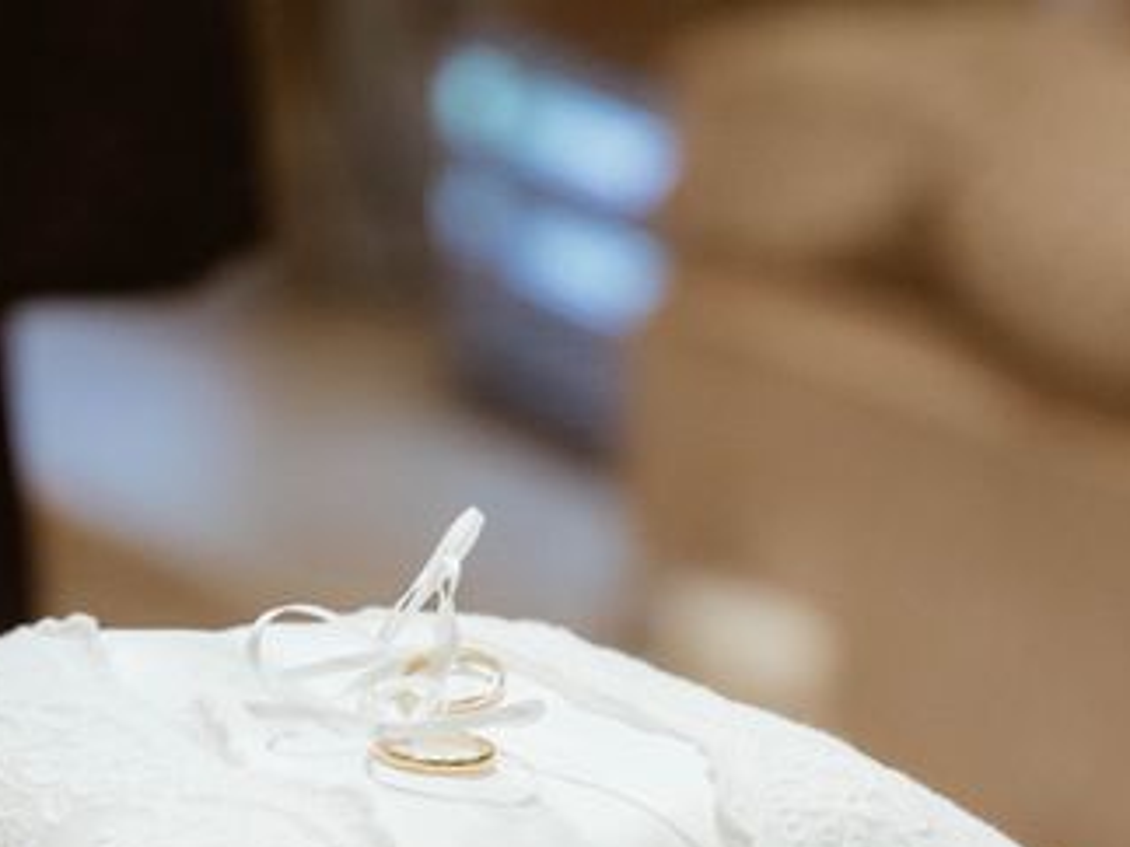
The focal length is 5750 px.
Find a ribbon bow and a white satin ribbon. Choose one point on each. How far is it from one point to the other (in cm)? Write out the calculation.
Ribbon bow: at (400, 673), depth ≈ 93.2 cm
White satin ribbon: at (442, 712), depth ≈ 91.9 cm
Difference across the image ≈ 0.9 cm
Depth difference = 93.2 - 91.9 = 1.3 cm
Straight-line distance = √(difference across the image² + depth difference²) = √(0.9² + 1.3²) = 1.6 cm
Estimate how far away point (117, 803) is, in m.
0.88
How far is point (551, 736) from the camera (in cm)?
92.9
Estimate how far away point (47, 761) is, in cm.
89.7
